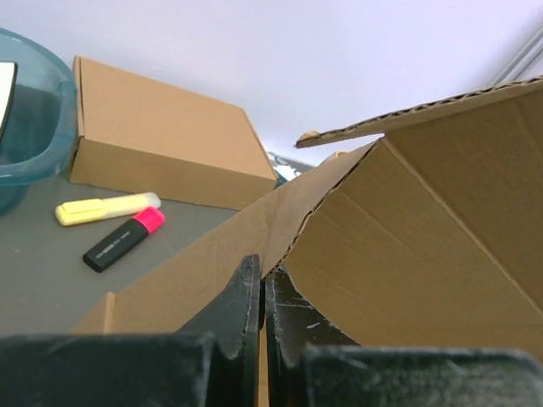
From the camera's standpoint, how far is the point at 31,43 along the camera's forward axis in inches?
17.69

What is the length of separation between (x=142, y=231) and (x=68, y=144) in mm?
116

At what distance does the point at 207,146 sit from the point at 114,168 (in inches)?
4.97

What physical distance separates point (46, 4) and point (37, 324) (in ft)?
1.33

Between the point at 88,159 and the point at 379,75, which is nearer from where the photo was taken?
the point at 88,159

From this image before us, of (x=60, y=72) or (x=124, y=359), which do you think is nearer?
(x=124, y=359)

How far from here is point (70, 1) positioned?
19.79 inches

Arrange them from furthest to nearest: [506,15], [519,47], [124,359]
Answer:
[519,47] > [506,15] > [124,359]

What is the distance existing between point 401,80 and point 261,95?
10.72 inches

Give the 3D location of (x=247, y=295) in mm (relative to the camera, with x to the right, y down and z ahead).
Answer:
(-6, 24, 103)

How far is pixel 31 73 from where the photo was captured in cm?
44.9

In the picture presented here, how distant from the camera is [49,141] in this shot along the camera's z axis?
364 mm

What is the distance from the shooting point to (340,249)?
0.21 meters

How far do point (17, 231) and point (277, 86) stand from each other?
1.521 ft

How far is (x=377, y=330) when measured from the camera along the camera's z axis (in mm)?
269

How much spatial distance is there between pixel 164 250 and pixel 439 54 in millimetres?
613

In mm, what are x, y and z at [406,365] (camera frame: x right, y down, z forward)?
(11, 13, 32)

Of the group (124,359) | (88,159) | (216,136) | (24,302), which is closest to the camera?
(124,359)

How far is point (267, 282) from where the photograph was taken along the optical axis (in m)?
0.12

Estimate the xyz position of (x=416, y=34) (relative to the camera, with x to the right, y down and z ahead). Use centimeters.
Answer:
(24.9, -29.0, 69.7)

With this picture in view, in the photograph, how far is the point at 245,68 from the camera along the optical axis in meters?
0.64

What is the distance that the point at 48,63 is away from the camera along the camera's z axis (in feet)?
1.47

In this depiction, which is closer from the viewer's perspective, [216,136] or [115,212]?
[115,212]
